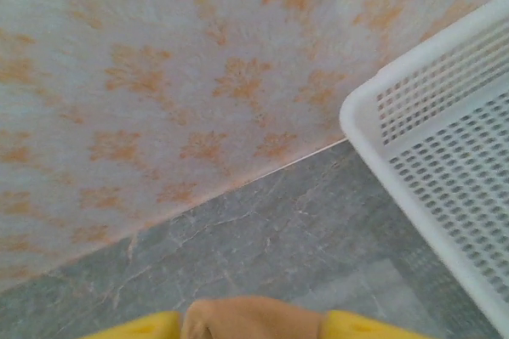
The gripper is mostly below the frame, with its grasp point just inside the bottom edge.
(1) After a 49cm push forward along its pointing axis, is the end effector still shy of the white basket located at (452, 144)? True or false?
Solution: False
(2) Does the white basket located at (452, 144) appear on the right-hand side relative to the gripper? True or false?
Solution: True
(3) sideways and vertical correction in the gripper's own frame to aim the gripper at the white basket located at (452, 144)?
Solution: 23.4cm to the right, 3.6cm down
